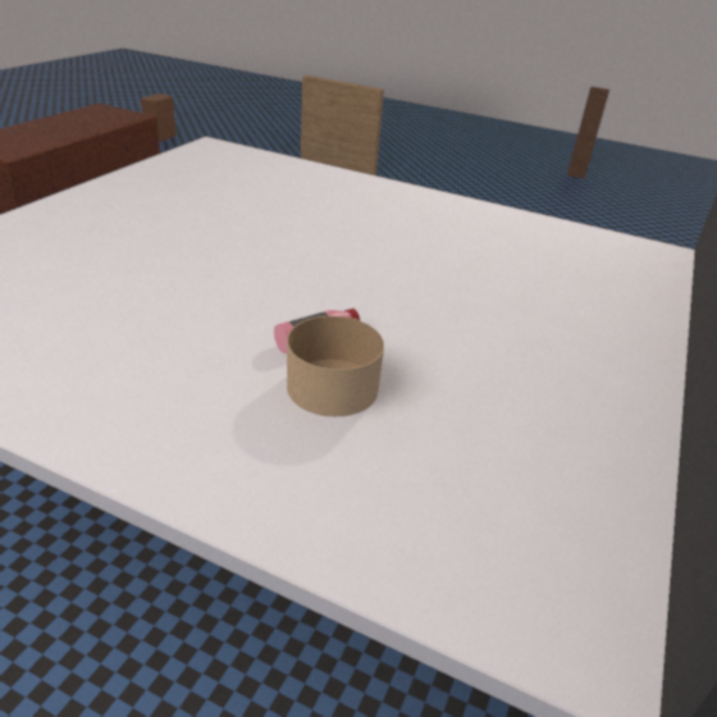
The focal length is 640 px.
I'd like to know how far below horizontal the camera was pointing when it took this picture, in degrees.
35 deg

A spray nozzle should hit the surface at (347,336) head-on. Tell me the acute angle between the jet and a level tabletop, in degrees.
0 deg

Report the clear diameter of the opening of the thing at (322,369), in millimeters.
123 mm

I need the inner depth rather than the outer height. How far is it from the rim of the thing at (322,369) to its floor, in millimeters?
71 mm

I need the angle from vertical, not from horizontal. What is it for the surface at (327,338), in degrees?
0 deg

